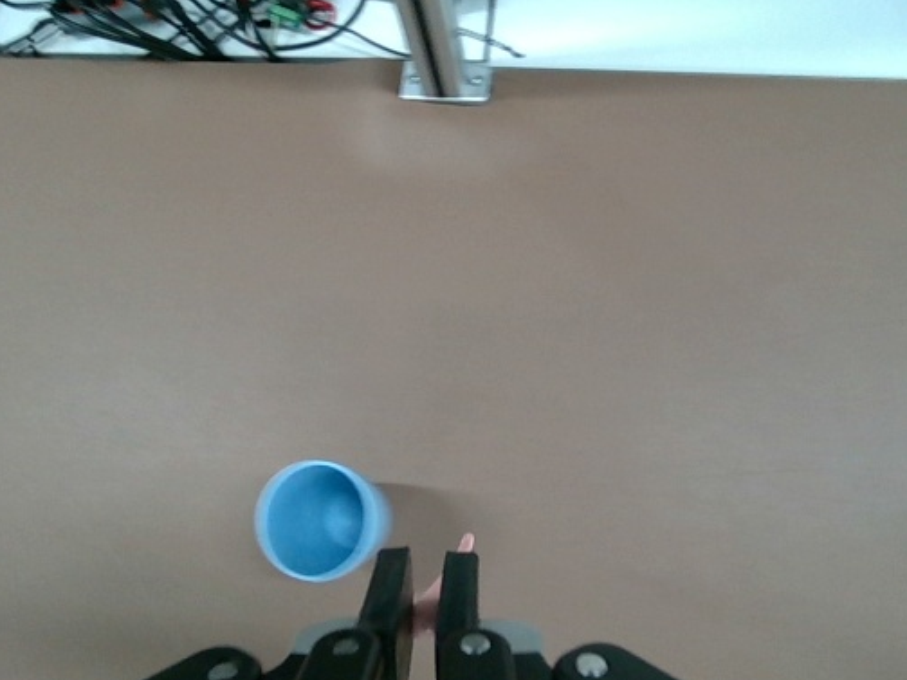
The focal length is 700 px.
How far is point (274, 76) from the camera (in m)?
0.674
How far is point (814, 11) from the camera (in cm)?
62.7
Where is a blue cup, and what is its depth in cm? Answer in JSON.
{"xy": [320, 522], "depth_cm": 53.3}
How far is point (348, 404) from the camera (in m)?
0.585
